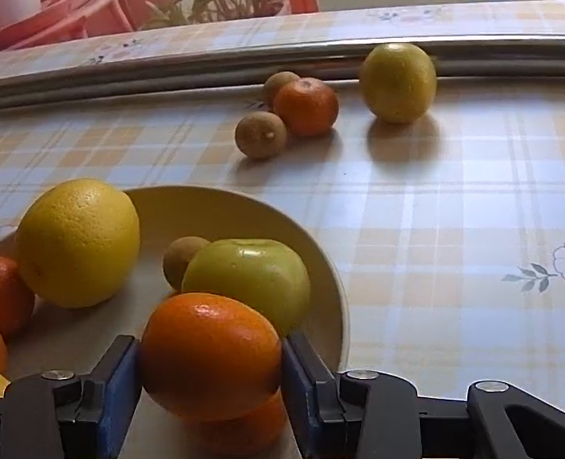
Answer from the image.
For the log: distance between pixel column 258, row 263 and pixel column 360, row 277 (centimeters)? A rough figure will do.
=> approximately 7 cm
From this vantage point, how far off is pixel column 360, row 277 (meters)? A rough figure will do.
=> approximately 0.25 m
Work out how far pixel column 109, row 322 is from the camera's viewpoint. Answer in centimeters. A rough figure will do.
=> approximately 25 cm
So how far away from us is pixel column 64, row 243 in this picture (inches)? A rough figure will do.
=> approximately 9 in
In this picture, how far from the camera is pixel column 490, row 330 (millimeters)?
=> approximately 217 mm
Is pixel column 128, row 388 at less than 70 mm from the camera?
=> no
